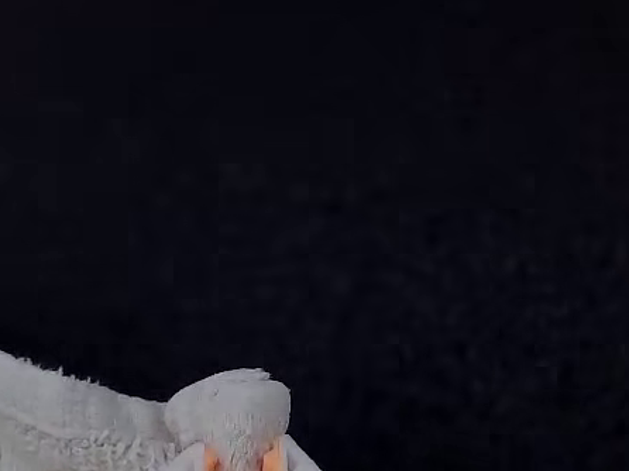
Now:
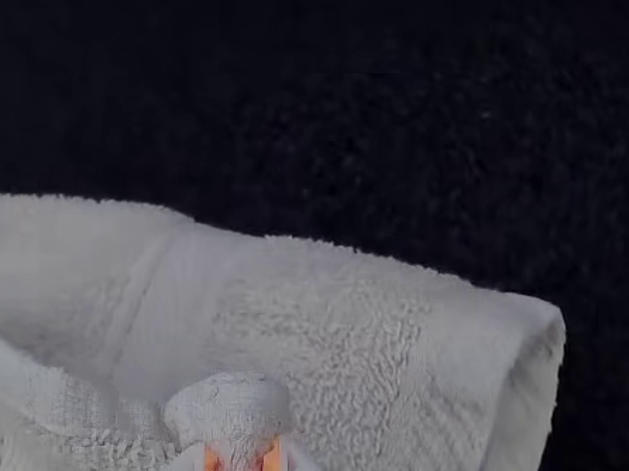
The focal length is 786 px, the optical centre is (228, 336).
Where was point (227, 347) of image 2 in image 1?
out of view
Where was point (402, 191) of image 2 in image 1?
out of view
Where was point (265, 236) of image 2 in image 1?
out of view
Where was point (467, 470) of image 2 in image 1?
out of view
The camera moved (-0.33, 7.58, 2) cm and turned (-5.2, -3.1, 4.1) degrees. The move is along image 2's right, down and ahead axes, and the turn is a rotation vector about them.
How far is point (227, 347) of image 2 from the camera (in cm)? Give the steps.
In image 1: out of view, so can't triangulate
Estimated depth: about 14.7 cm
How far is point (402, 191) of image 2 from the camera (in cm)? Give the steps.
In image 1: out of view, so can't triangulate
Estimated depth: about 18.5 cm
